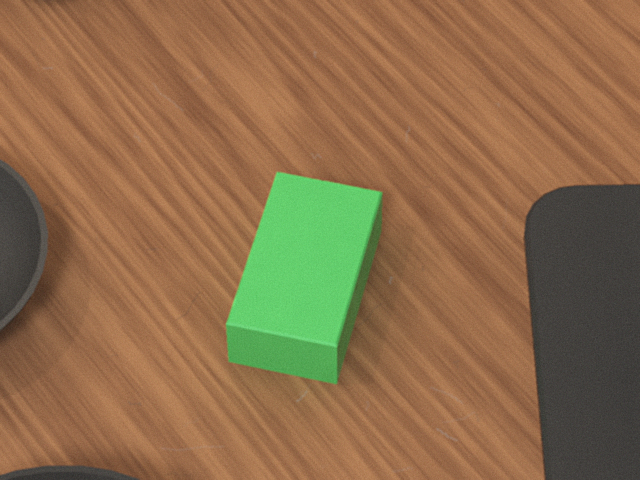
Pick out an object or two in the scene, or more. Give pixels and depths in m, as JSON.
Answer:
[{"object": "block", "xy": [305, 278], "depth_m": 0.943}]

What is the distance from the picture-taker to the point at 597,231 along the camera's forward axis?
38.70 inches

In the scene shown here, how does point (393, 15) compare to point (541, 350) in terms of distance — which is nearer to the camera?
point (541, 350)

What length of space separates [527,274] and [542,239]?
0.018 meters

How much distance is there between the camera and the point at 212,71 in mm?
1054

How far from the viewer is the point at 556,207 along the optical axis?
99.1 cm

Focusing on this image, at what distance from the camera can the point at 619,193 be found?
99.6 cm

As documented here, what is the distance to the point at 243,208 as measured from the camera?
1.004 meters

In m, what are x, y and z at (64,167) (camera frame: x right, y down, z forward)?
(-0.119, -0.034, 1.019)

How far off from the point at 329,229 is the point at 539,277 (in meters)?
0.096

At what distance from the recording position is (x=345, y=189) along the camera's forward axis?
0.972 meters

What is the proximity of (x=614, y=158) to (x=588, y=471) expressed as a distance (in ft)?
0.581

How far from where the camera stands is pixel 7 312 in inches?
37.31

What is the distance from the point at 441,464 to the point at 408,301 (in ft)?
0.279

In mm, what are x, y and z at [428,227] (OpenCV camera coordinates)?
(49, -6, 997)

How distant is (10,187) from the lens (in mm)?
974

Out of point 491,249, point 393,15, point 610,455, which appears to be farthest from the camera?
point 393,15

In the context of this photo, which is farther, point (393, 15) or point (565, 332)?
point (393, 15)
